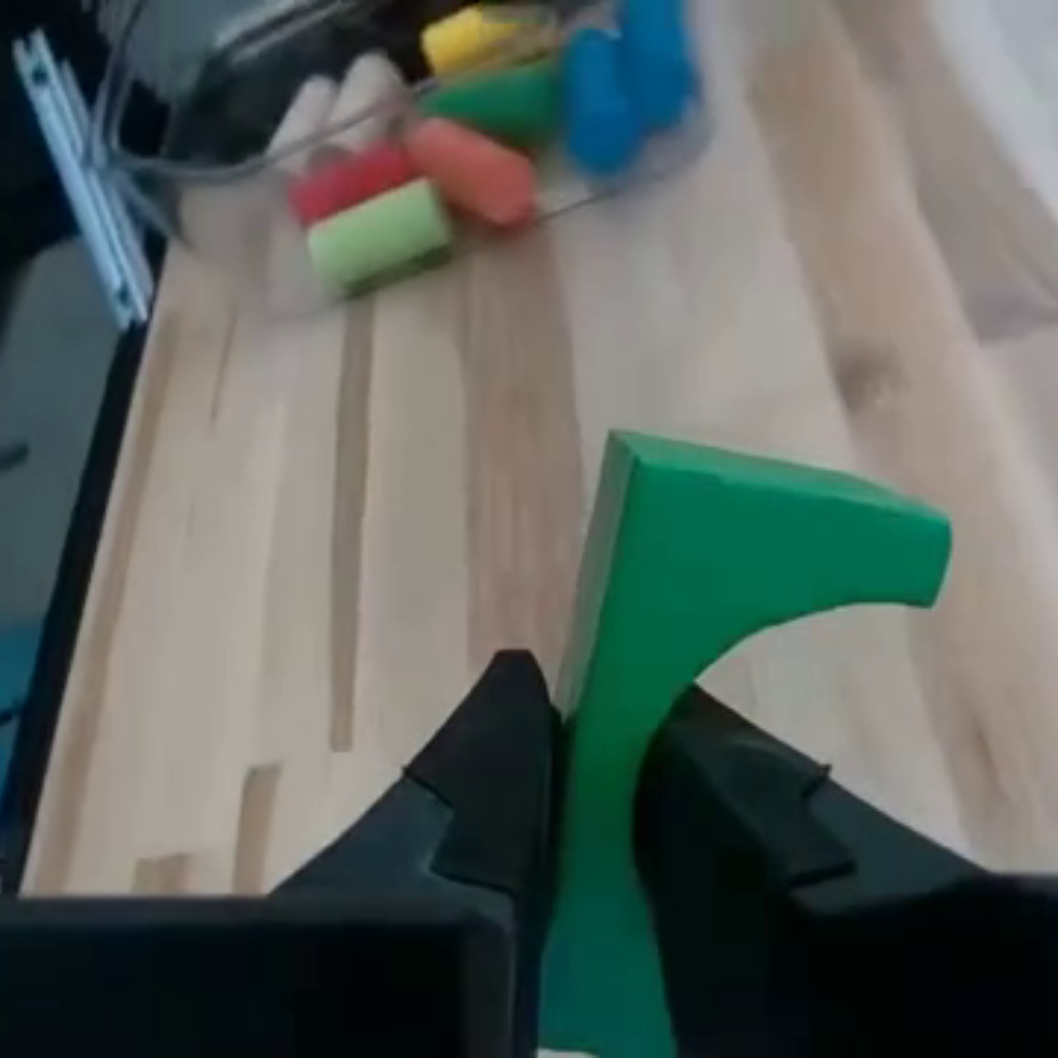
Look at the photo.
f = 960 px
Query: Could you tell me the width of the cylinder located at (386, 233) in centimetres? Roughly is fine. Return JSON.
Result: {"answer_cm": 3}
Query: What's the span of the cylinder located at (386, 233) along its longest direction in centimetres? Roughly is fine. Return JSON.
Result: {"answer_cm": 6}
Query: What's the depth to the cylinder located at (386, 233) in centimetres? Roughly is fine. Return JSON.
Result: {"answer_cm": 42}
